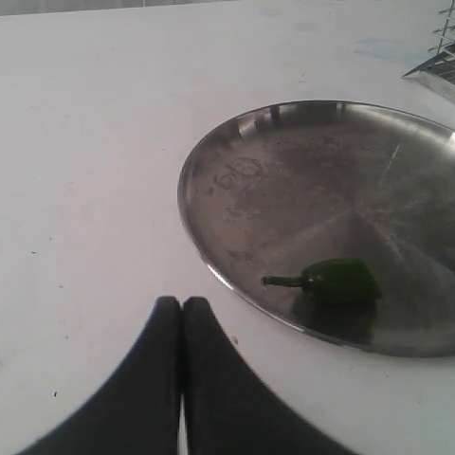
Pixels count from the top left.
the vegetable at pixel 334,282 distance from fingertips (cm) = 17.2
